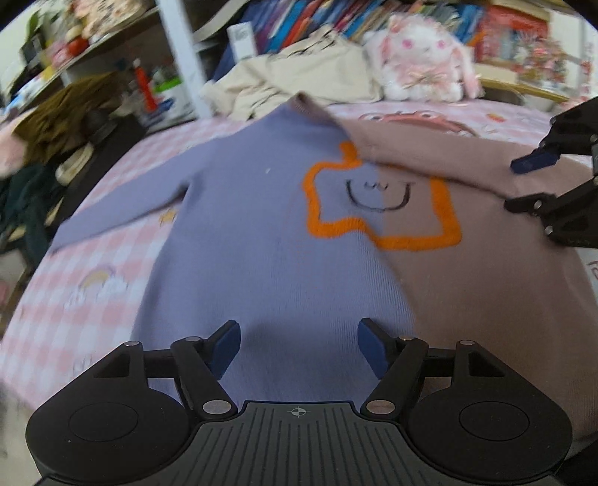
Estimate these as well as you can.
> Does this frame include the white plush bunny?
yes
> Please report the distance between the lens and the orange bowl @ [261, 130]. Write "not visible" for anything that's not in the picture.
not visible
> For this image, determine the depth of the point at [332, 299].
178 mm
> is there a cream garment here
yes
